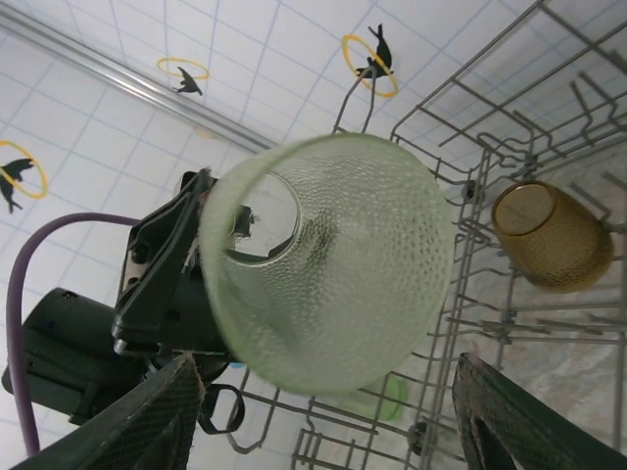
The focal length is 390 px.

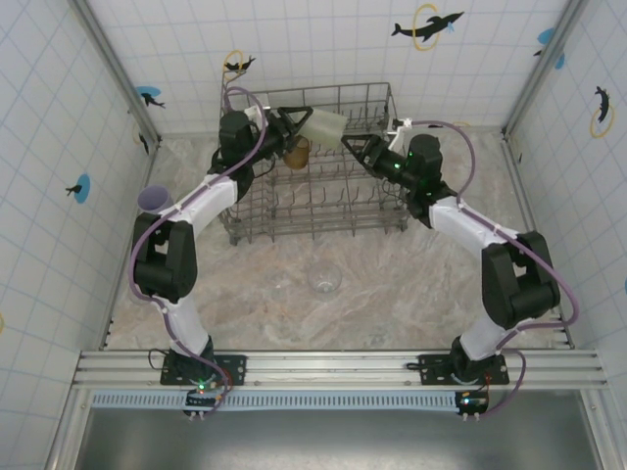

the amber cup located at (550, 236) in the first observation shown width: 6.9 cm
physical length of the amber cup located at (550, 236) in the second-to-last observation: 9.8 cm
